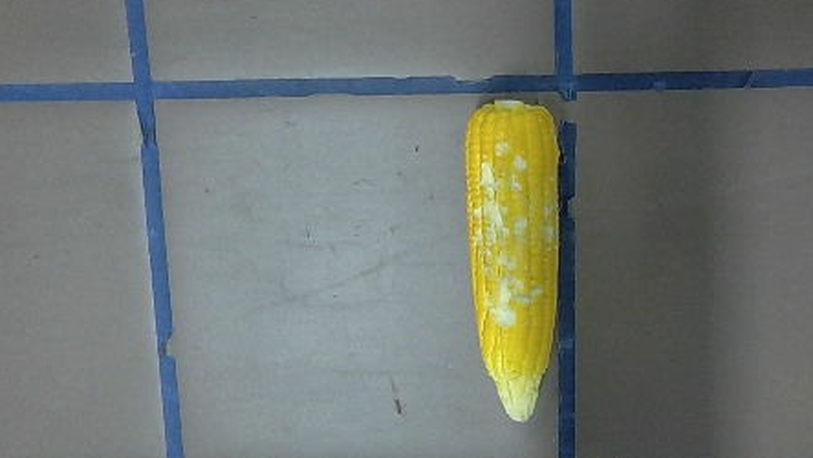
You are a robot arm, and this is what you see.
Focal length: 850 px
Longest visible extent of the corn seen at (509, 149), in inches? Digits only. 7.1
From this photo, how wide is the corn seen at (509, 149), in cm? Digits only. 4.6
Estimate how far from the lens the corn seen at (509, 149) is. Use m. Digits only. 0.432
